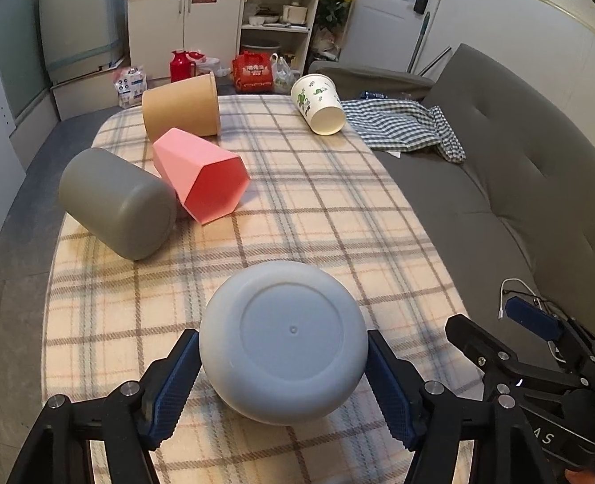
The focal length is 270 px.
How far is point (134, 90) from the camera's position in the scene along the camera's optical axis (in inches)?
49.77

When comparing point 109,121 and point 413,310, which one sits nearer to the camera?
point 413,310

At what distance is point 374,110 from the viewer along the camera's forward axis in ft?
2.848

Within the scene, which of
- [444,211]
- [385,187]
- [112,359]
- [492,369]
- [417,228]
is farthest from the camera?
[444,211]

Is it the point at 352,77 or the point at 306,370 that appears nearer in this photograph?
the point at 306,370

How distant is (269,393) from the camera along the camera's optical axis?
80 mm

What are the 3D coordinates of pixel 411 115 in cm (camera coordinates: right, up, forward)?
(42.5, 47.0, 87.4)

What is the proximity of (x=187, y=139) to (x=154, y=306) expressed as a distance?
0.150 meters

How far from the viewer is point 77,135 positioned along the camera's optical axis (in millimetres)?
1096

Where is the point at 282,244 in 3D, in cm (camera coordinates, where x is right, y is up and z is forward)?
(-1.3, -0.3, 24.4)

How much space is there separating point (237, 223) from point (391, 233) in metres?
0.159

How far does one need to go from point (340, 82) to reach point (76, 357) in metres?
1.091

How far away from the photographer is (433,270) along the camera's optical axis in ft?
0.859

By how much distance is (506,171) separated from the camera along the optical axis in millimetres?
703

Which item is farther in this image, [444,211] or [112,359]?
[444,211]

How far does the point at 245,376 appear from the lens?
0.266ft

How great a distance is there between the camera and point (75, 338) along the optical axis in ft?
0.495

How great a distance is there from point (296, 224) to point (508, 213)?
2.772 ft

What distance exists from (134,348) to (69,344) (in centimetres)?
6.1

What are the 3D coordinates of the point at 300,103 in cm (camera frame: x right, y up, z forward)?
(0.6, 20.3, 36.5)

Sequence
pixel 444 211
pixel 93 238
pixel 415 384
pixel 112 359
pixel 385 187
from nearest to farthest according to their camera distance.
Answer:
pixel 415 384 → pixel 112 359 → pixel 93 238 → pixel 385 187 → pixel 444 211

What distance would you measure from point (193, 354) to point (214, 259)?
13.2 centimetres

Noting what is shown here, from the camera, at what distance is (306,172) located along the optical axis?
31.3 cm
